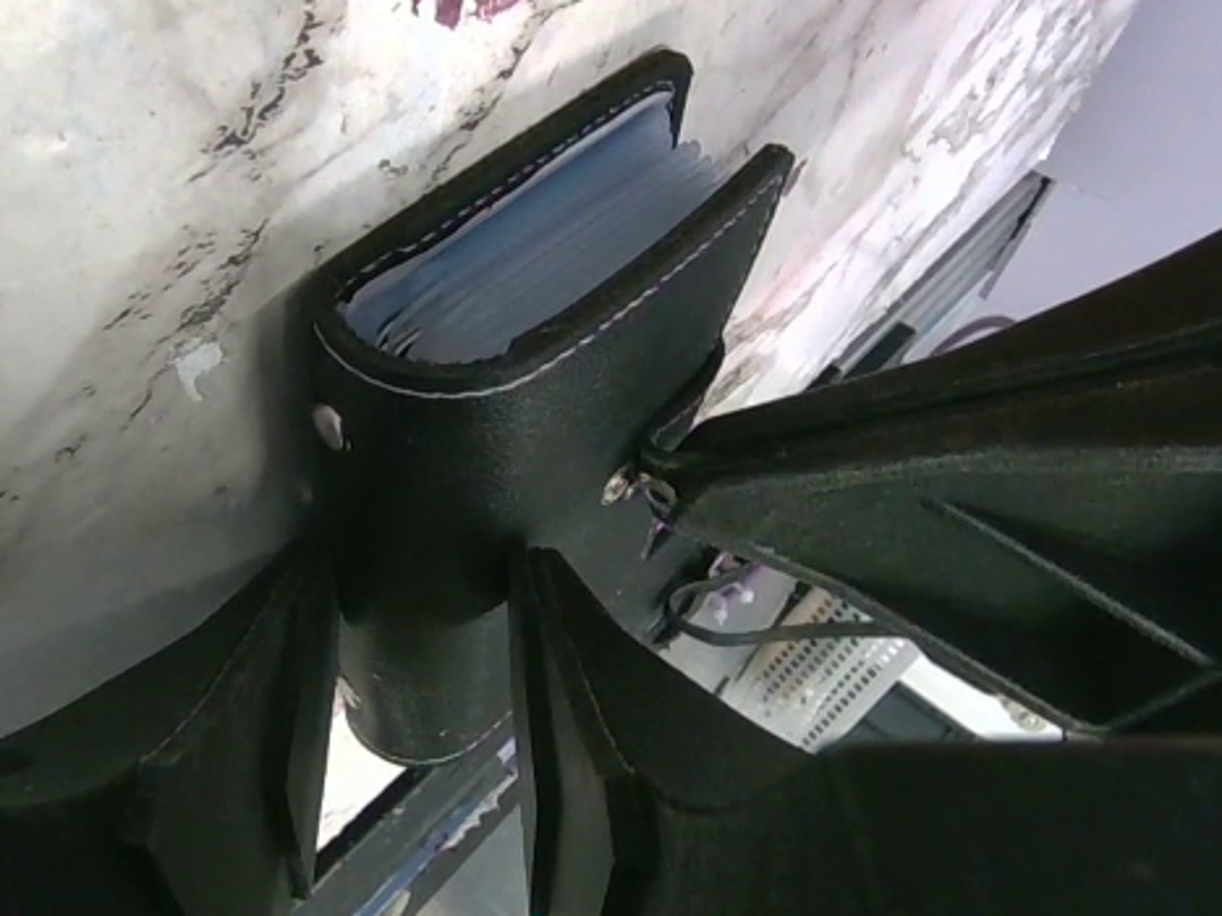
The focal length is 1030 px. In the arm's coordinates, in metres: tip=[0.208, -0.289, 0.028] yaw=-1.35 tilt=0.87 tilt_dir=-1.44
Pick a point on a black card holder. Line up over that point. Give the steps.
Black card holder: pixel (469, 464)
Going straight down, the gripper lands at: (422, 569)
Gap right in the image ~ 0.001 m
Gap up in the image ~ 0.033 m
Image right, in the arm's axes = (cos(yaw), sin(yaw)) = (cos(-1.35), sin(-1.35)) = (0.219, -0.976)
Image up, in the arm's axes = (-sin(yaw), cos(yaw)) = (0.976, 0.219)
Move = gap right * image right + gap up * image up = 0.001 * (0.219, -0.976) + 0.033 * (0.976, 0.219) = (0.032, 0.006) m
New position = tip + move = (0.208, -0.289) + (0.032, 0.006) = (0.240, -0.283) m
Distance to move = sqrt(0.032**2 + 0.006**2) = 0.033 m
Lined up to begin with (within 0.02 m)? 0.033 >= 0.02, so no
